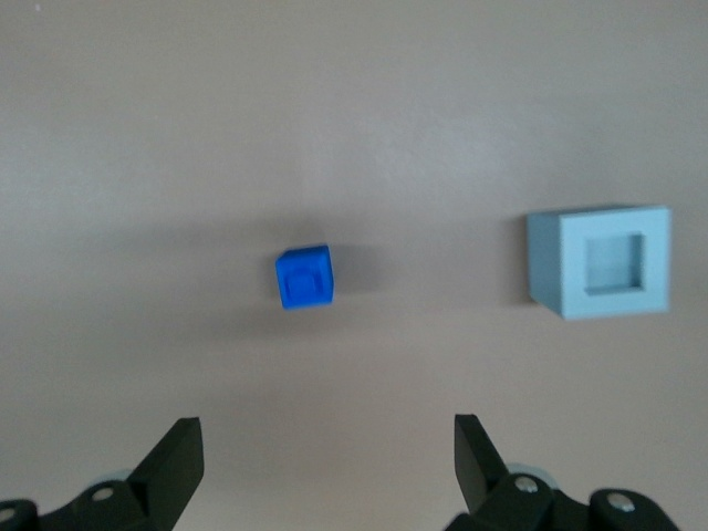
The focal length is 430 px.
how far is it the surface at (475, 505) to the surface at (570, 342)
Approximately 15.4 in.
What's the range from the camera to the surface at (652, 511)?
Approximately 3.4 in.
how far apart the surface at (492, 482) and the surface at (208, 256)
Approximately 15.5 in.
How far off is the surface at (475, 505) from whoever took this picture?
Approximately 4.6 in.
